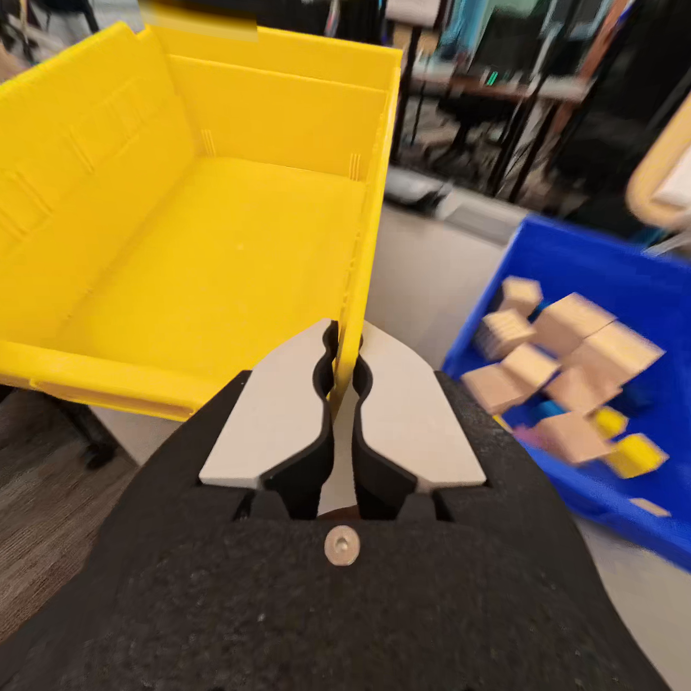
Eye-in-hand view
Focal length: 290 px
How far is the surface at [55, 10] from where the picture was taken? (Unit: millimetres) 2120 millimetres
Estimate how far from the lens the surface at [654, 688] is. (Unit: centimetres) 3.9 centimetres
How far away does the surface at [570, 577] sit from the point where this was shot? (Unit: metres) 0.049 metres
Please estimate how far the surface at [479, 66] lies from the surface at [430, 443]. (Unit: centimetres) 331.2 centimetres
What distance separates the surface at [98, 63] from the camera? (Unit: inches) 7.8 inches
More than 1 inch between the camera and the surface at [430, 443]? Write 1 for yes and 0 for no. 1
